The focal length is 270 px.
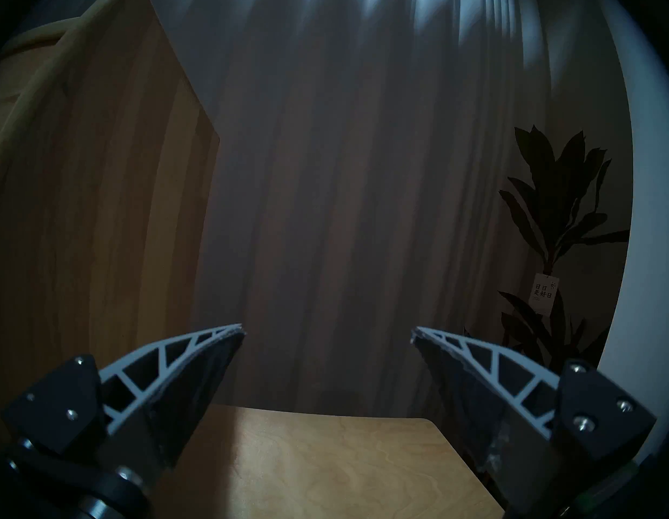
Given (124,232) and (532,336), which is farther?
(532,336)

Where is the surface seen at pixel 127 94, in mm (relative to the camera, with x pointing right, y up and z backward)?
(-121, 96, -126)

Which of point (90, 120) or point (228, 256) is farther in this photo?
point (228, 256)

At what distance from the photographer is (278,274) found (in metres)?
0.931

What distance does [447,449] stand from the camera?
0.370 meters

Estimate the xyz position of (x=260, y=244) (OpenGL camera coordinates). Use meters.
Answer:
(-0.261, 0.052, -0.915)

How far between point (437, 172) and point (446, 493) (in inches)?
38.28

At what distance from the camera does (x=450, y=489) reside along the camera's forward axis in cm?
28.8

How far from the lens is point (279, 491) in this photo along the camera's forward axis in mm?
258

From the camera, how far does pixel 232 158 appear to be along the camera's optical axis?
0.882 m

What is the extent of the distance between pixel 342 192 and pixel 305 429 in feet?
2.463

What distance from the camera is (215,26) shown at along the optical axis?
815 millimetres

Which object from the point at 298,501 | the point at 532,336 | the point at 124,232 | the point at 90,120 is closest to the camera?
the point at 90,120

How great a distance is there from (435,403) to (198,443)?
1060mm

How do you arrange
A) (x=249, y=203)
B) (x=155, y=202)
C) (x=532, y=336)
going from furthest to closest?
(x=249, y=203), (x=532, y=336), (x=155, y=202)

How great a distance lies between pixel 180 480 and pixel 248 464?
3.20 inches

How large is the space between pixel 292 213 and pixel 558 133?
134.7 centimetres

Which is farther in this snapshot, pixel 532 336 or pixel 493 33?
pixel 493 33

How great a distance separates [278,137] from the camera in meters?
0.899

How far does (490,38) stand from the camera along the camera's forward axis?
37.61 inches

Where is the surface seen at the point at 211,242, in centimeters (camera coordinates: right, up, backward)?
(-43.1, 5.8, -89.1)

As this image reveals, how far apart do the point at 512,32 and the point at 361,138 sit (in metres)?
1.007

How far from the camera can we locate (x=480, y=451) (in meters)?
0.067
